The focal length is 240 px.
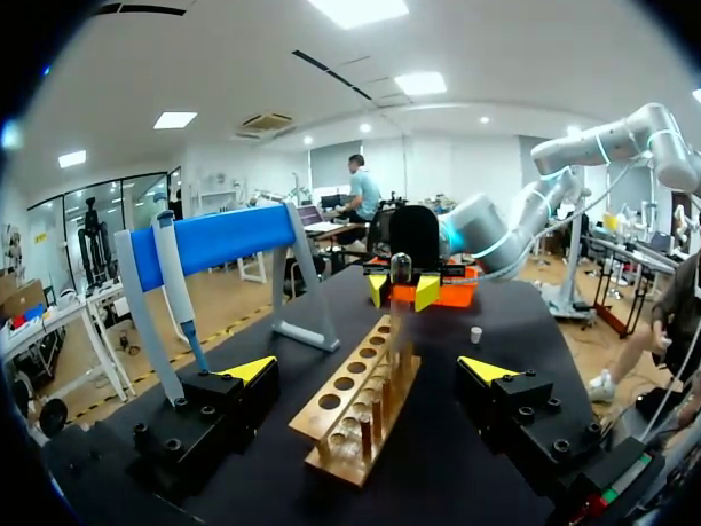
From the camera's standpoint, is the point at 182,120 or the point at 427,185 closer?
the point at 182,120

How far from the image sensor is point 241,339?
0.47 m

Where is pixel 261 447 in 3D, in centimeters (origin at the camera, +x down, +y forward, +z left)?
(22.5, 22.2, 11.5)

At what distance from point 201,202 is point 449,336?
4.61 m

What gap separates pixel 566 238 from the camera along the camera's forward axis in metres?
3.27

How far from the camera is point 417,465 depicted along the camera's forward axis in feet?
0.63

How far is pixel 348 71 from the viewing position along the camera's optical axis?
7.351 feet

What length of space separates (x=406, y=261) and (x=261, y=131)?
5.02 metres

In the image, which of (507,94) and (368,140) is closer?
(507,94)

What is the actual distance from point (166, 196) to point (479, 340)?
5.66 meters

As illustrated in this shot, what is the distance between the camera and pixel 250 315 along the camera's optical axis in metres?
2.26

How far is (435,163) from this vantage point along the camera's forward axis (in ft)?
15.50

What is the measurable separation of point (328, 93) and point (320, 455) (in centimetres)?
373.5

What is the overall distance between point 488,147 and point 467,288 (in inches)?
201.36

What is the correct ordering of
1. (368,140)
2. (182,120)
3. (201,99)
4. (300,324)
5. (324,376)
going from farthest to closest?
(368,140) → (182,120) → (201,99) → (300,324) → (324,376)

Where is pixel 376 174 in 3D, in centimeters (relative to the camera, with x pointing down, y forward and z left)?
(-208.5, 546.6, -58.7)

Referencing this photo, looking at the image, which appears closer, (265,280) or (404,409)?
(404,409)

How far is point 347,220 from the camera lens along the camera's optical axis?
263.7 cm

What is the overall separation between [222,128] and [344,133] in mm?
2546

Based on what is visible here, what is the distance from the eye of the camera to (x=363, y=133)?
4.79 m

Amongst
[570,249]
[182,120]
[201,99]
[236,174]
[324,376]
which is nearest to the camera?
[324,376]

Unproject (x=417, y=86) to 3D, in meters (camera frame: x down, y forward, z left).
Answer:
(-2.378, 2.541, -0.845)

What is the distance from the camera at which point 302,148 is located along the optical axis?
5.83m
